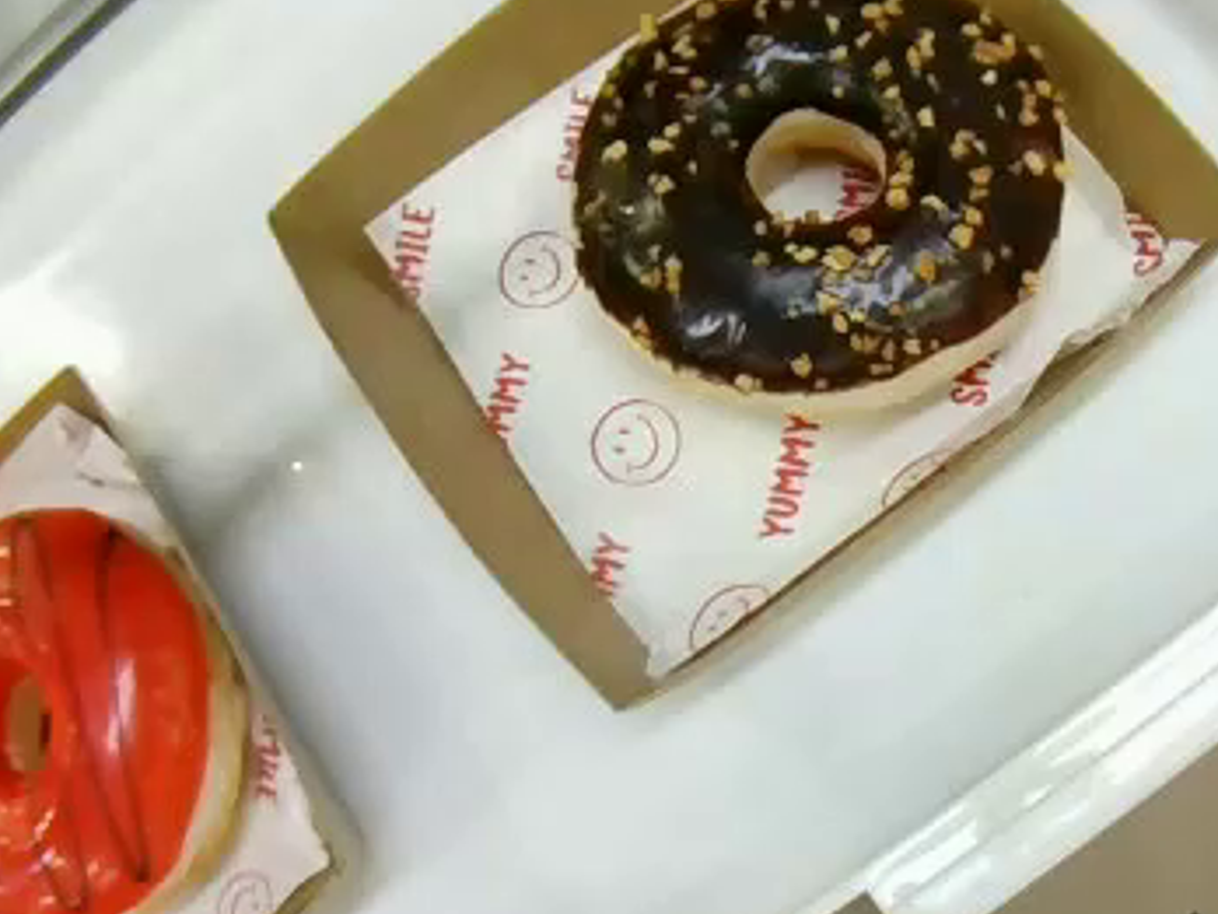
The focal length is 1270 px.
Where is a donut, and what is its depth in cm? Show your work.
Location: (883, 68)
Edge pixels: (575, 189), (1062, 189)
Span in pixels = 1062 − 575 = 487 px
Real span ≈ 9.0 cm
Depth = focal length × real span / span in pixels = 1270 × 9.0 / 487 = 23.5 cm
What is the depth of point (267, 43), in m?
0.291
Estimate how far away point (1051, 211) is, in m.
0.217
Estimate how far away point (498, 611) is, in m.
0.256
